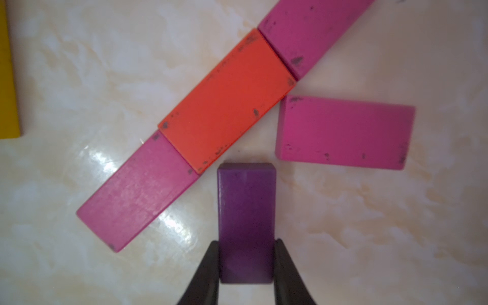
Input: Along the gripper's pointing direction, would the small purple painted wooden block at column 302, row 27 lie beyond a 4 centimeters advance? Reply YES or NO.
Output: NO
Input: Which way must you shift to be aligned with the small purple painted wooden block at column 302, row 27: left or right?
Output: right
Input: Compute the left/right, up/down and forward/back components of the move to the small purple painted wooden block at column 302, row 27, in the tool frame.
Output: right 2.6 centimeters, then up 10.0 centimeters, then forward 2.8 centimeters
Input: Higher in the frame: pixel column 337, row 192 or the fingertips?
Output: pixel column 337, row 192
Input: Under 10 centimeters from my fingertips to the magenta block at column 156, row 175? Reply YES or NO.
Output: YES
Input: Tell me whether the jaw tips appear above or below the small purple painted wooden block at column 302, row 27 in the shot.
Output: below
